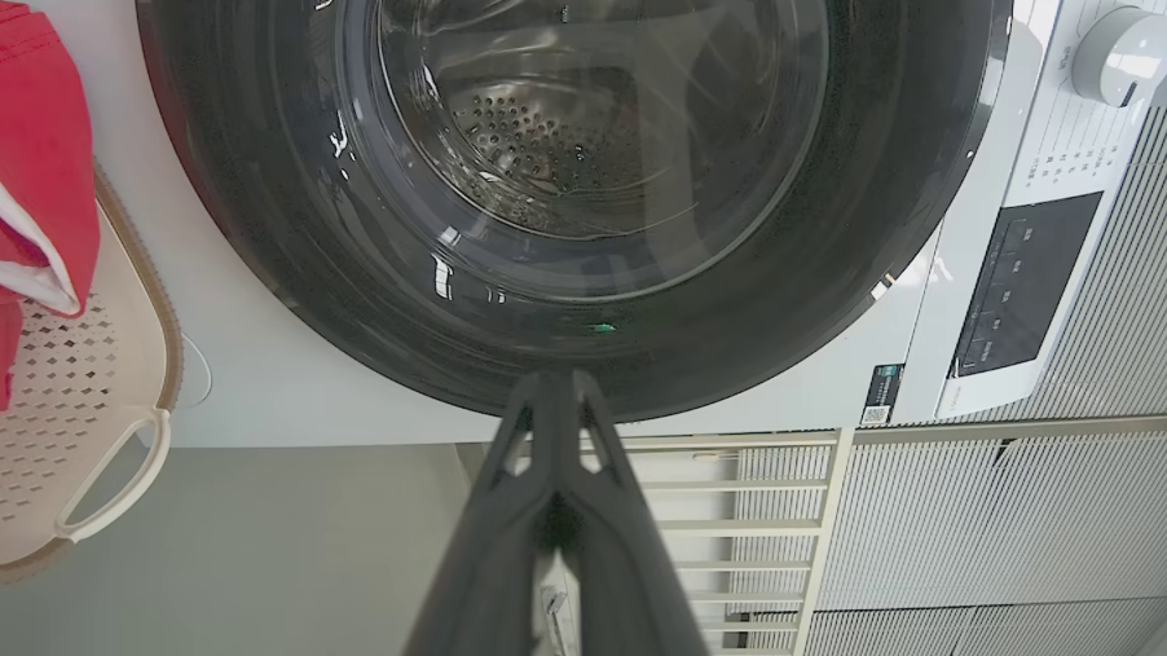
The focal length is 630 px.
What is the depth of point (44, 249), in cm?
35.2
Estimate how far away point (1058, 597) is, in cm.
201.4
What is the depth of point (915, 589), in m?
2.03
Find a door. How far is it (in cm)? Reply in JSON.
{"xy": [264, 153], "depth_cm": 39.5}
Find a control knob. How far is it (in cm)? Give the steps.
Location: (1126, 54)
Opposite edges: (1109, 105), (1136, 8)
Size in the image = √((1136 - 1109)² + (105 - 8)²) = 101 px
True size ≈ 5.2 cm
Distance = focal length × true size / size in the image = 630 × 5.2 / 101 = 32.4 cm
